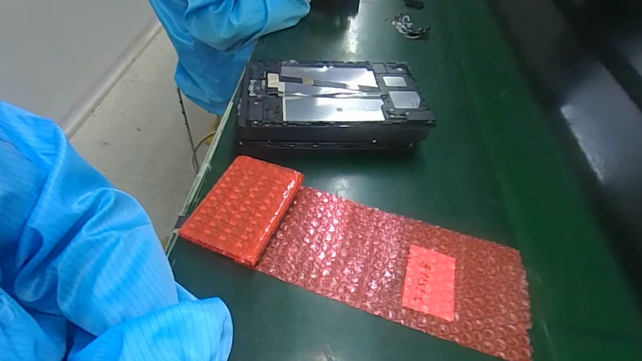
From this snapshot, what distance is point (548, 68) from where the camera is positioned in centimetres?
121.1

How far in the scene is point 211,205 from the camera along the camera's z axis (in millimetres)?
360

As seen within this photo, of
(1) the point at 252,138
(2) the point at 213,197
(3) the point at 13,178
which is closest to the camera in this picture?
(3) the point at 13,178

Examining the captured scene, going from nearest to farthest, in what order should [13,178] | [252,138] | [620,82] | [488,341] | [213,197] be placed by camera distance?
1. [13,178]
2. [488,341]
3. [213,197]
4. [252,138]
5. [620,82]

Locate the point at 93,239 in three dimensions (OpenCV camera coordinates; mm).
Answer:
(-193, 50, 267)

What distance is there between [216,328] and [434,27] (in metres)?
0.674

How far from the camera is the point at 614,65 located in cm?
113.6

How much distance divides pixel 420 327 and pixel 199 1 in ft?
2.008

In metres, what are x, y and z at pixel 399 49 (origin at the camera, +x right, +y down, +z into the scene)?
(0.148, -0.249, 0.632)

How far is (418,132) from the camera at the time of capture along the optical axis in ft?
1.381

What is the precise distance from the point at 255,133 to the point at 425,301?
26.6 cm

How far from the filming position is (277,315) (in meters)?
0.309

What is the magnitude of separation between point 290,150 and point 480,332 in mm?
284

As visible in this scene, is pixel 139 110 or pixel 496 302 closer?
pixel 496 302

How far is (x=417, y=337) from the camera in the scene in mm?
306

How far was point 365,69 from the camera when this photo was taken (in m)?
0.489

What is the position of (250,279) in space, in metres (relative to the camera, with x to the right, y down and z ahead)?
(-0.072, 0.101, 0.328)

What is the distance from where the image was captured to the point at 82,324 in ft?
0.852

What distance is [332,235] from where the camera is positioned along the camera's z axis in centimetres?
36.2

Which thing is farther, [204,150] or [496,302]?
[204,150]

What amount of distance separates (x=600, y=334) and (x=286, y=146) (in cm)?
38.7

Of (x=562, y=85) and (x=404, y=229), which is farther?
(x=562, y=85)

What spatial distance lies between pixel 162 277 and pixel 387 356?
0.215 metres
